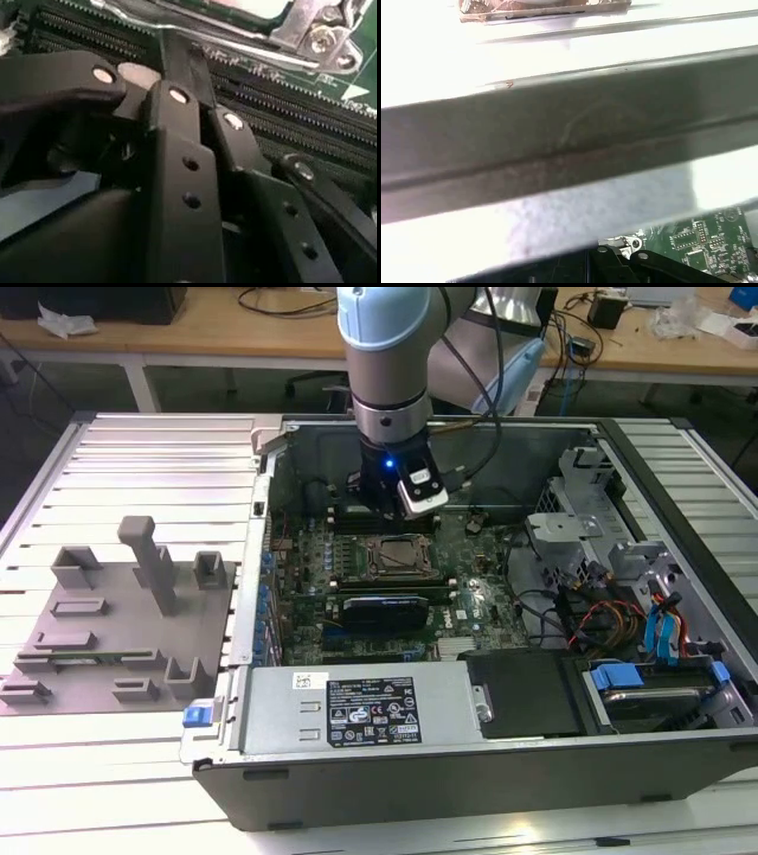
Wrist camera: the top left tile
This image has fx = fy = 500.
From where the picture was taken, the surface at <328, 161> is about 0.190 meters away.
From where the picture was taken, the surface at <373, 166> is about 0.188 meters away.
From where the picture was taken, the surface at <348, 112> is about 0.177 meters away.
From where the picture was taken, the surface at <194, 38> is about 0.165 meters away.
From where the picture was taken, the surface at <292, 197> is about 0.103 meters away.
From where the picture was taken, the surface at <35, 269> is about 0.067 meters away.
